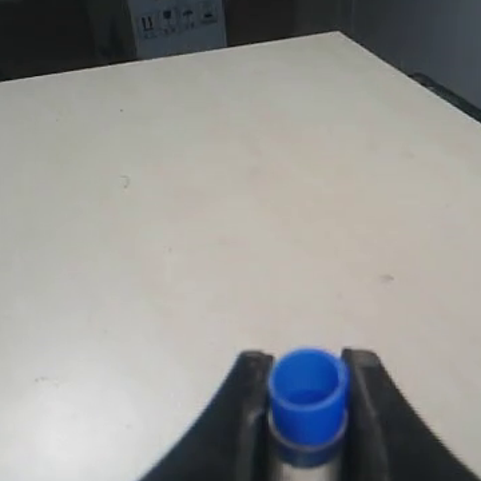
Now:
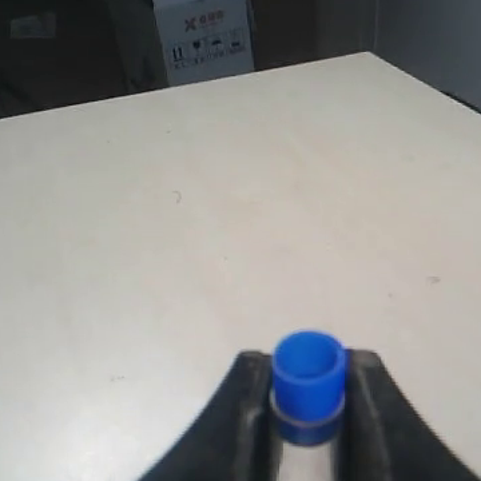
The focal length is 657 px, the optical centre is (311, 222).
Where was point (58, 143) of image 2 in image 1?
[6, 120]
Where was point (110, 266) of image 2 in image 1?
[52, 257]
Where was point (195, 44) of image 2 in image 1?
[166, 14]
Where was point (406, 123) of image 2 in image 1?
[373, 110]
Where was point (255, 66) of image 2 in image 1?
[228, 40]
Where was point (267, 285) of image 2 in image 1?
[217, 281]
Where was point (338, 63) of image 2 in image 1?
[307, 43]
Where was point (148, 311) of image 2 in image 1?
[89, 307]
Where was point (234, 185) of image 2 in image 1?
[190, 171]
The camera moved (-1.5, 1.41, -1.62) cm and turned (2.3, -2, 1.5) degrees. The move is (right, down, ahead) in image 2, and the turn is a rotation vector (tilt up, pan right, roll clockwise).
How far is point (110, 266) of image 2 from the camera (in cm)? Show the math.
Match in image 1: (52, 257)
Lens distortion: small
With the camera's turn undone = (52, 257) rotated by (-2.3, 2, -1.5) degrees = (79, 289)
Disparity in x = 79 − 110 = -31 px
Pixels from centre = 79 − 311 = -232 px
Depth = (focal length × move right − pixels from centre × move ahead) / disparity = (657 × (-1.5) − (-232) × (-1.62)) / (-31) = (-985.5 − 375.84) / (-31) = -1361.34 / (-31) = 43.9 cm
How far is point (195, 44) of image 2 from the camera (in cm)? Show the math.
Match in image 1: (166, 14)
Lens distortion: small
With the camera's turn undone = (166, 14) rotated by (-2.3, 2, -1.5) degrees = (186, 48)
Disparity in x = 186 − 195 = -9 px, too small to triangulate
Estimated depth ≈ 143.7 cm
